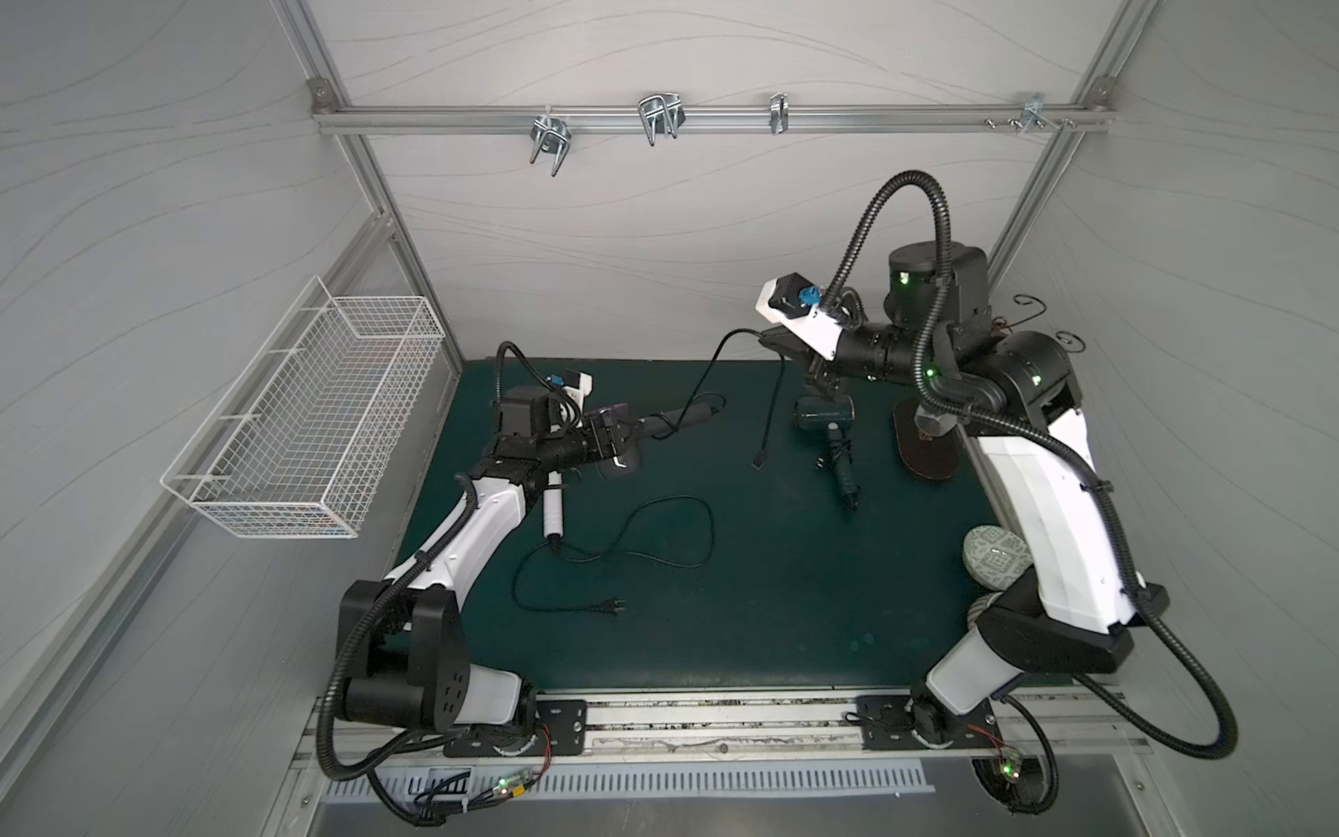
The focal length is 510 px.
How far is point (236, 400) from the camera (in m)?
0.64
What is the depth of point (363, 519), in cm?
62.1
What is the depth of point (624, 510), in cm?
98.4
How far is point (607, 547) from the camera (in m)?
0.93
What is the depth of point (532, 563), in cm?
91.9
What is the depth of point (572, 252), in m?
1.04
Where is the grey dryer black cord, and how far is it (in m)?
(854, 566), 0.917 m
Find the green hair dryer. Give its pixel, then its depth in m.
(851, 483), 0.991 m
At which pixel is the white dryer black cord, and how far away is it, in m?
(617, 616), 0.856 m
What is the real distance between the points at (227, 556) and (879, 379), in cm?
79.6
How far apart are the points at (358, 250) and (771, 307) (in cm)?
77.0
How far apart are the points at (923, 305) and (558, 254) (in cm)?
80.4
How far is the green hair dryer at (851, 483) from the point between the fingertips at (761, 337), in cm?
52.1
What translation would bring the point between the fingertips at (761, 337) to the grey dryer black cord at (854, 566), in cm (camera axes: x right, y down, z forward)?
21.8, 36.4, 33.2
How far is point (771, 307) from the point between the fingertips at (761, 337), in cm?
12.1
